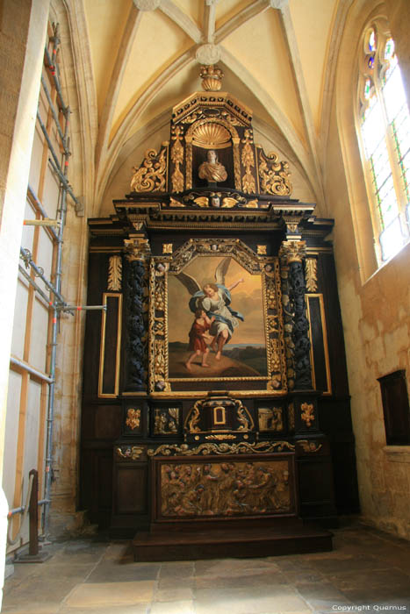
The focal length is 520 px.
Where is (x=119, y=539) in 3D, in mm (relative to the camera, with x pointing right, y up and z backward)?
(-1147, -3139, -6953)

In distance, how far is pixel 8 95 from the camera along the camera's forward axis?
10.9 feet

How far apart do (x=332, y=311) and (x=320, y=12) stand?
5.03m

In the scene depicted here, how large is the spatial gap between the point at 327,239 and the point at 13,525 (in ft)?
22.3

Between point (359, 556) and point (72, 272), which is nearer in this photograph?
point (359, 556)

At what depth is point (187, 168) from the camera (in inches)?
365

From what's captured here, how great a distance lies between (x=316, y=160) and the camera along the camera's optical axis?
9703 mm

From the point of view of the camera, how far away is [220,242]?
8.92m

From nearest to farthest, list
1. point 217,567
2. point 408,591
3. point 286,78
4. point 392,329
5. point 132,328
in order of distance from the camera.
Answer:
point 408,591 → point 217,567 → point 392,329 → point 132,328 → point 286,78

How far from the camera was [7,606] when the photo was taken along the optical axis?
4176 millimetres

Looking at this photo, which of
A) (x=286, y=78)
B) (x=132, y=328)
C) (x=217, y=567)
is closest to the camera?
(x=217, y=567)

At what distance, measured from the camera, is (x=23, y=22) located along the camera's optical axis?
11.6ft

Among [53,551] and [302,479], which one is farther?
[302,479]

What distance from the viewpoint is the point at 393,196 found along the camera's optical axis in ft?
24.2

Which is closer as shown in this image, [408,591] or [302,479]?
[408,591]

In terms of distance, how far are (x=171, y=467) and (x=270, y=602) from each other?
298 centimetres

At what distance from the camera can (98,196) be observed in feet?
30.8

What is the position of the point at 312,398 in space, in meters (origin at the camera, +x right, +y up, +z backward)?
(1.65, -1.41, -7.93)

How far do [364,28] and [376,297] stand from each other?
169 inches

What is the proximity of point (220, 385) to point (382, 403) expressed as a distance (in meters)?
2.44

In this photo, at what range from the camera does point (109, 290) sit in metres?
8.78

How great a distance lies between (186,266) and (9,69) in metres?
5.56

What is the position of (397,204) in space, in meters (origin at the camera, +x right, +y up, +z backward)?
(2.67, 1.42, -7.16)
